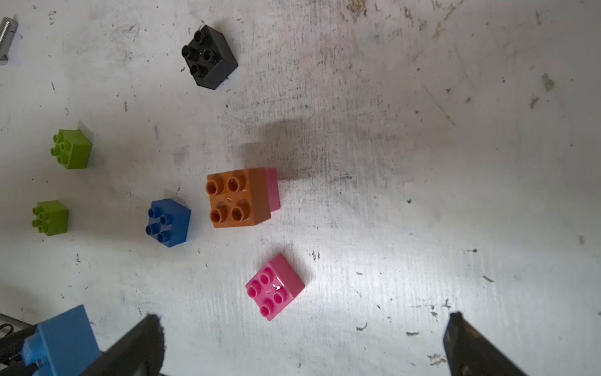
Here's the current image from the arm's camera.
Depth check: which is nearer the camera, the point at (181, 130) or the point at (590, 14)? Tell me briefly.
Going with the point at (590, 14).

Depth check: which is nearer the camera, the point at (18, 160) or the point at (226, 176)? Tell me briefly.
Going with the point at (226, 176).

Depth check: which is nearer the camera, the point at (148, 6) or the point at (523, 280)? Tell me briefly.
Going with the point at (523, 280).

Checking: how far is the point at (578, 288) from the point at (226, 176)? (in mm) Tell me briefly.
202 millimeters

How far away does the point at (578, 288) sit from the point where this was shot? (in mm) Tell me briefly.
Close to 145 millimeters.

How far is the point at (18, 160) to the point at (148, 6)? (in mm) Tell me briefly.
approx 311 millimeters

